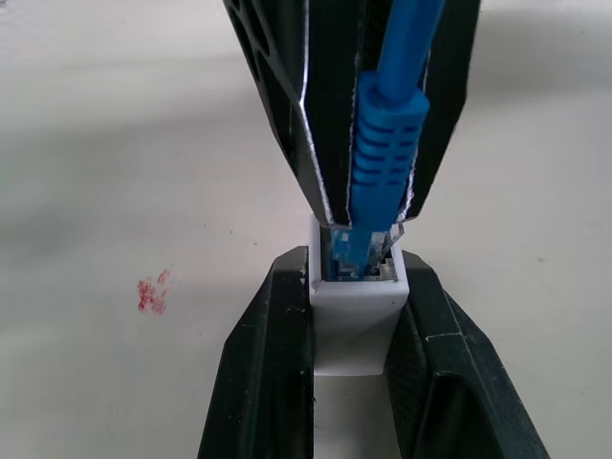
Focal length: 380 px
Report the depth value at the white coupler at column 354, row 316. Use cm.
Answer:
Around 7.1 centimeters
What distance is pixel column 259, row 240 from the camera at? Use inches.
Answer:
Around 4.6 inches
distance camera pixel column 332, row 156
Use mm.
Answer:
Around 55 millimeters
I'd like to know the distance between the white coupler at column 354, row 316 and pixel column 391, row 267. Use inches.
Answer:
Around 0.5 inches
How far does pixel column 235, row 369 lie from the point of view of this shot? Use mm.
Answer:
Around 61 millimeters
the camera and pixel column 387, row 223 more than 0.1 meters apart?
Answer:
No
